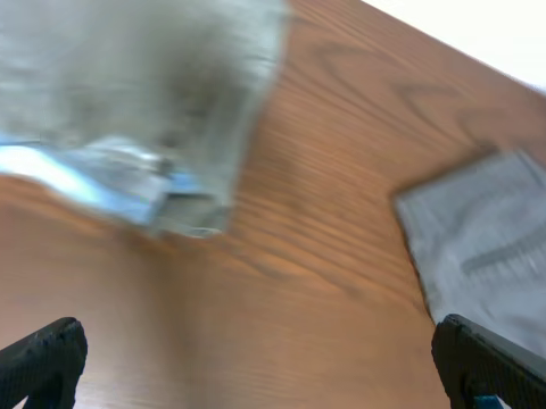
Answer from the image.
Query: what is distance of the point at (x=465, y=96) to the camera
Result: 0.482 m
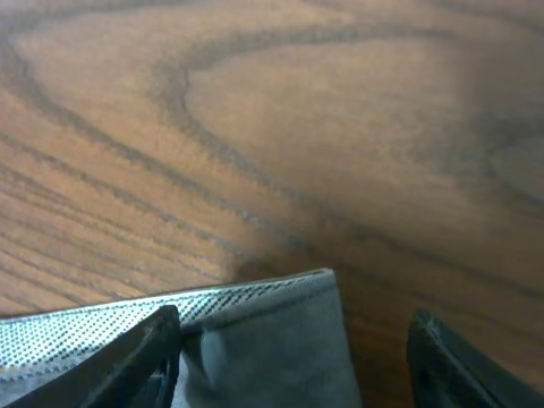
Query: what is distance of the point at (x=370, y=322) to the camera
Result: 0.106 m
